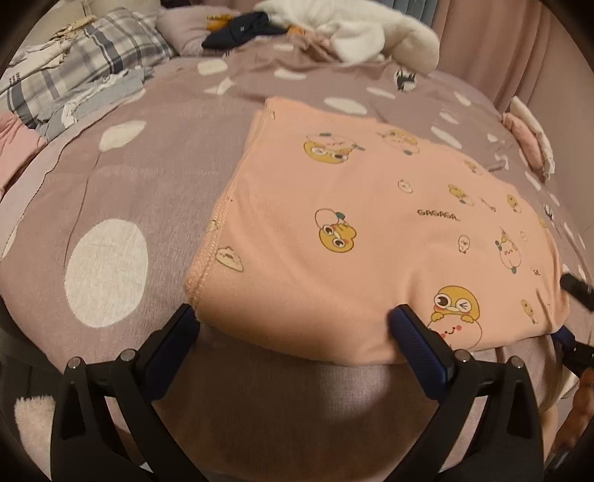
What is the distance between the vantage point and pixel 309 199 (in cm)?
12.4

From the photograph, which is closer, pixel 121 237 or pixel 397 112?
pixel 121 237

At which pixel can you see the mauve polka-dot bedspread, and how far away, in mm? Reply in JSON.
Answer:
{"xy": [111, 178], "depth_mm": 130}

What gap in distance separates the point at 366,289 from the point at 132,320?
11.4 centimetres

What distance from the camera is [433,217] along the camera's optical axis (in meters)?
0.129

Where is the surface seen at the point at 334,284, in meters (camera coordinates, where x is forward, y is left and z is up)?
(0.105, -0.017, -0.020)

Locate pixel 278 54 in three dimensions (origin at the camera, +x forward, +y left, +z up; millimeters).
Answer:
(364, 42, 404)

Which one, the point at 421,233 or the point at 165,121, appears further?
the point at 165,121

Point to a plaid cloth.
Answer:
(85, 62)

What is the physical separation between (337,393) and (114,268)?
0.414ft

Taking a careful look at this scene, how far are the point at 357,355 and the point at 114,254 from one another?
13.6cm

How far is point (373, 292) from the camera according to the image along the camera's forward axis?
0.344ft

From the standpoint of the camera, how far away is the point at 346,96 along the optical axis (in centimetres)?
31.1

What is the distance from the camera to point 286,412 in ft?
0.234

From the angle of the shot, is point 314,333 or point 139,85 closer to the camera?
point 314,333

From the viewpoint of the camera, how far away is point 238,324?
0.286 feet

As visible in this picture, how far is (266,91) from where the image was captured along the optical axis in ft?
0.839

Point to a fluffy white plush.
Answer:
(375, 37)

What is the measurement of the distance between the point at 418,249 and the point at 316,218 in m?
0.064

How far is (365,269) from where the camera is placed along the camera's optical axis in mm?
111

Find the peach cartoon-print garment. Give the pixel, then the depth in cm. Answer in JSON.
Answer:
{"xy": [371, 237], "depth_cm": 12.1}
